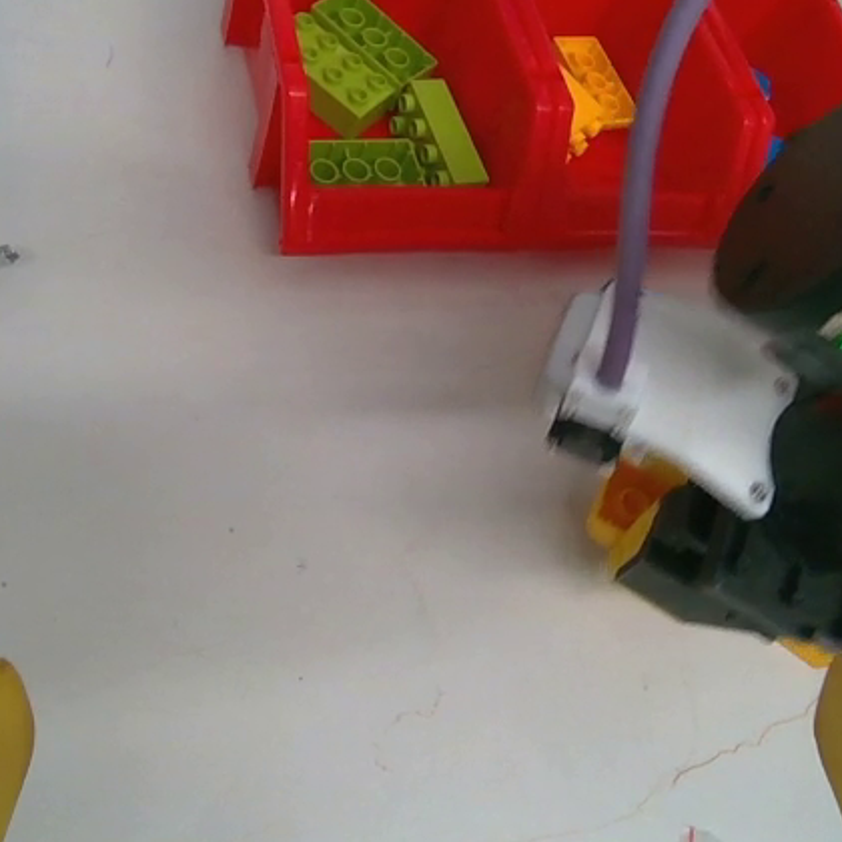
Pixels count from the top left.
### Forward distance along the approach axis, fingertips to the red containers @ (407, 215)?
The remaining forward travel before the fingers are even with the red containers @ (407, 215) is 27.6 cm.

